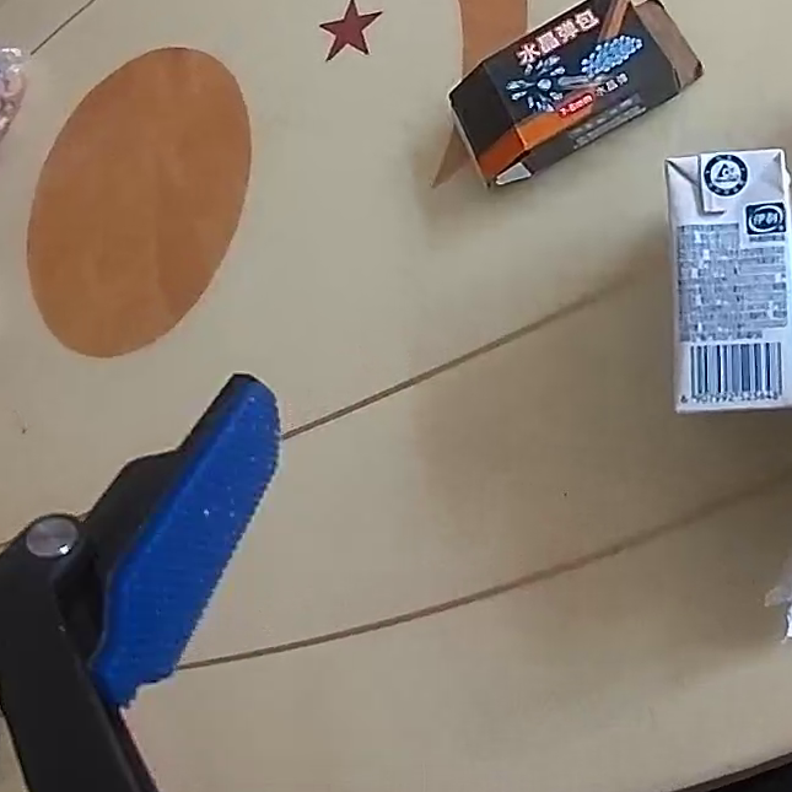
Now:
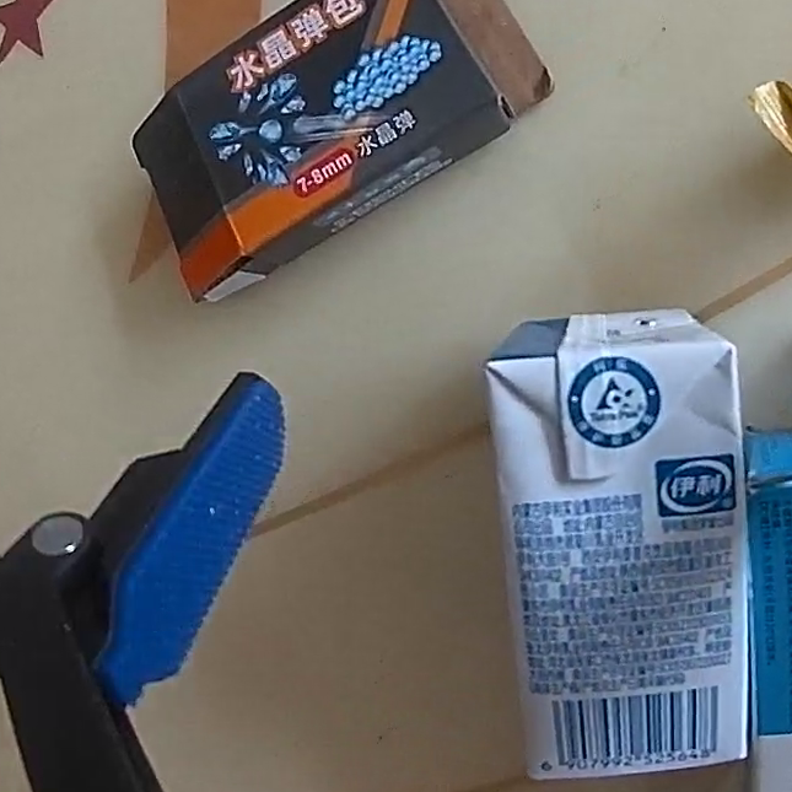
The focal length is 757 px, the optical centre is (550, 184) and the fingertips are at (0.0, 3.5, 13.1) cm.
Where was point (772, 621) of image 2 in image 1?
out of view
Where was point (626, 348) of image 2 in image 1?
[732, 152]
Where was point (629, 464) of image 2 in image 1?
[732, 205]
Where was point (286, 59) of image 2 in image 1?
[553, 47]
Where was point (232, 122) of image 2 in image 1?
[520, 80]
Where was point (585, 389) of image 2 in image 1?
[711, 168]
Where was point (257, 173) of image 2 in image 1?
[535, 106]
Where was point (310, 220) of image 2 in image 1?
[566, 132]
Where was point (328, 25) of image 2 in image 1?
[577, 29]
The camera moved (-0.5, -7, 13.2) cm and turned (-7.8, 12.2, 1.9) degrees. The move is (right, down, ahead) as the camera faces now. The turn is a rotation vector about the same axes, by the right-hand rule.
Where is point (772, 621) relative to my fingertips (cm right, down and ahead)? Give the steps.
In image 1: out of view, so can't triangulate
Depth ≈ 11.1 cm
Right of the camera ≈ 3.8 cm
Down from the camera ≈ 7.6 cm
Offset = (right, down, depth) − fingertips = (3.8, 7.6, 11.1) − (0.0, 3.5, 13.1) = (3.8, 4.1, -2.0) cm
Would closing now pinch that exact spot? no
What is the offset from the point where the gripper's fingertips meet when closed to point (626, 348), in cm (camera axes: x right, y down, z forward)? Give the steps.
In image 1: (732, 152)
Lens distortion: small
Corrected for the turn = (732, 152) rotated by (7.8, -12.2, -1.9) degrees = (566, 46)
Parallax in y = 46 − 348 = -302 px
Pixels from centre = 46 − 184 = -138 px
Depth = (focal length × move down − pixels from centre × move ahead) ÷ parallax = (757 × (-7) − (-138) × 13.2) ÷ (-302) = (-5299 − (-1821.6)) ÷ (-302) = -3477.4 ÷ (-302) = 11.5 cm
Right of the camera = (x − centre x) × depth ÷ focal length = (626 − 550) × 11.5 ÷ 757 = 1.2 cm
Down from the camera = (y − centre y) × depth ÷ focal length = (348 − 184) × 11.5 ÷ 757 = 2.5 cm
Offset = (right, down, depth) − fingertips = (1.2, 2.5, 11.5) − (0.0, 3.5, 13.1) = (1.2, -1.0, -1.6) cm
Would closing now pinch that exact spot? maybe
